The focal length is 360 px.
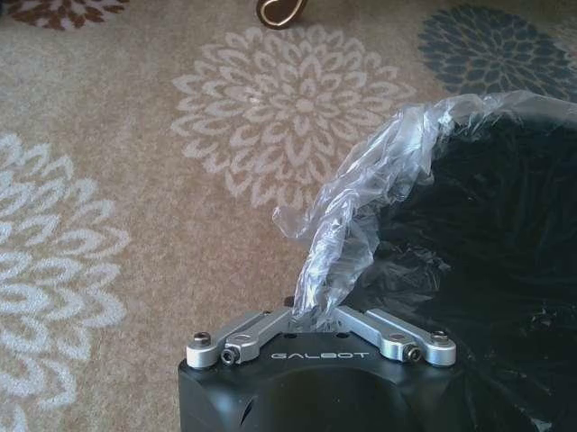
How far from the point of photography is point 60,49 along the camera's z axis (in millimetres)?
598

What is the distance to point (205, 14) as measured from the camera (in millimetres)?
687

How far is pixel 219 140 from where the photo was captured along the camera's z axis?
56.7 cm

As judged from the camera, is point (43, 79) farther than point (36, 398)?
Yes

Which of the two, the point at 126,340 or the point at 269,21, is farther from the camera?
the point at 269,21

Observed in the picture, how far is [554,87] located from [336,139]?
0.526 meters

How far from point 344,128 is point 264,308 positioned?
0.340 metres

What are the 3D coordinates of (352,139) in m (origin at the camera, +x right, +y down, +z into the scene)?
(0.107, -0.141, 0.609)

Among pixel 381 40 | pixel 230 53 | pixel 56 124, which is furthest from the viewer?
pixel 381 40

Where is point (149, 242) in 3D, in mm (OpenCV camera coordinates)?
(-191, 29, 479)

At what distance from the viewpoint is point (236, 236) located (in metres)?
0.502

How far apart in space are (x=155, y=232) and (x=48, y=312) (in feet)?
0.512

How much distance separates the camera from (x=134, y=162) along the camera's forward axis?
1.730 ft

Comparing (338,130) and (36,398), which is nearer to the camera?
(36,398)

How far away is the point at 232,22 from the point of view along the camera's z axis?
27.15 inches

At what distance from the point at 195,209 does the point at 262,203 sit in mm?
98

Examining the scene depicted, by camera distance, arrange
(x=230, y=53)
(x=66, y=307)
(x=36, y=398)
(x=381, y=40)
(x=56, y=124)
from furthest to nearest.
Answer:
(x=381, y=40) > (x=230, y=53) > (x=56, y=124) > (x=66, y=307) > (x=36, y=398)

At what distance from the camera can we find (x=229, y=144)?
1.857ft

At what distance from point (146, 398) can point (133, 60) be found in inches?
21.13

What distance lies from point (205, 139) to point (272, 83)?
0.173 metres

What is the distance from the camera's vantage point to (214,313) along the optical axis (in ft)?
1.484

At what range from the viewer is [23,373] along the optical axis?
39.3 cm

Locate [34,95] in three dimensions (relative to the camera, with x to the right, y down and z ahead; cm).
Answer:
(-40.1, -19.7, 55.1)
